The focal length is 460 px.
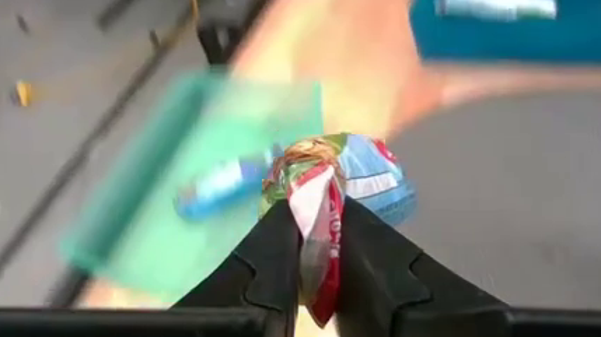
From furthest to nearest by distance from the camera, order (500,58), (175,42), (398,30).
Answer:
(175,42) → (398,30) → (500,58)

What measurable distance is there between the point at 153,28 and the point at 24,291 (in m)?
1.75

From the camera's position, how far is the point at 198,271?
42.9cm

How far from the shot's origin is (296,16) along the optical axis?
68.2 centimetres

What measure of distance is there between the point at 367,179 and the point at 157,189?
1.387ft

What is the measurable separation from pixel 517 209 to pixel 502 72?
180 millimetres

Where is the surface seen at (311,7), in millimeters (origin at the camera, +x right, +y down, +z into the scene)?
(16, -248, 689)

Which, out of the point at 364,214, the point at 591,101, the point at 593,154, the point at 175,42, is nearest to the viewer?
the point at 364,214

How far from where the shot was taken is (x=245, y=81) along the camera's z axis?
51.1 centimetres

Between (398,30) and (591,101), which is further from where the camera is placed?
(398,30)

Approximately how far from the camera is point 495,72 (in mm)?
511

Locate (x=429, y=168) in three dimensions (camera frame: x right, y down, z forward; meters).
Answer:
(0.121, -0.001, 0.447)

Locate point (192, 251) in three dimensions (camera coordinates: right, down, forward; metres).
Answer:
(-0.108, 0.082, 0.447)

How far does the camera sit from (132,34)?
2.74 m

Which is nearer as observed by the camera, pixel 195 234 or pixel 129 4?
pixel 195 234

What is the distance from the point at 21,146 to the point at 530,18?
244.8 centimetres

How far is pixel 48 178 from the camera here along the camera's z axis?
6.616 ft

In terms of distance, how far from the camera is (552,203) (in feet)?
1.30

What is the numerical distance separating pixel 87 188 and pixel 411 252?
2.06 metres

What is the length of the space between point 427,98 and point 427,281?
46.5 cm

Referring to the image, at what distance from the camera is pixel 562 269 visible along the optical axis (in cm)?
36.0

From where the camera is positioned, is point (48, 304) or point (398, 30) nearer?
point (48, 304)

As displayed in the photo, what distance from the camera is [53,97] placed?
8.149 ft
